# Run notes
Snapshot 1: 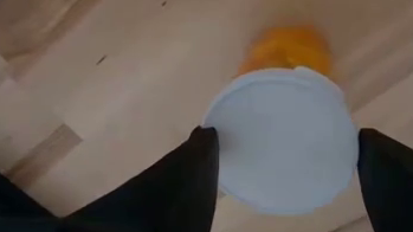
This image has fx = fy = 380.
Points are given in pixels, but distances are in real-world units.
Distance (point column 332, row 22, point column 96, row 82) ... 11 centimeters.
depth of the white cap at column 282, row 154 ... 10 centimeters.
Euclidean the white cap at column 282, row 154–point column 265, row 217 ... 12 centimeters.
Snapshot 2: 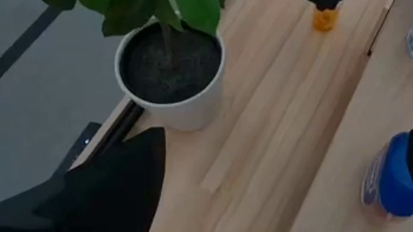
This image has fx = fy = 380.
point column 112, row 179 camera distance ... 8 centimeters.
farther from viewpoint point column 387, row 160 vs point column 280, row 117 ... Point column 280, row 117.
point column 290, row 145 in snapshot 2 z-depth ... 54 centimeters.
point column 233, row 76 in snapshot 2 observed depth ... 59 centimeters.
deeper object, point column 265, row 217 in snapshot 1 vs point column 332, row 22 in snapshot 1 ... Point column 265, row 217 in snapshot 1.
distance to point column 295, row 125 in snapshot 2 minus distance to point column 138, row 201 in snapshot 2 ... 46 centimeters.
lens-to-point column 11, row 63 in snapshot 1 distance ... 19 centimeters.
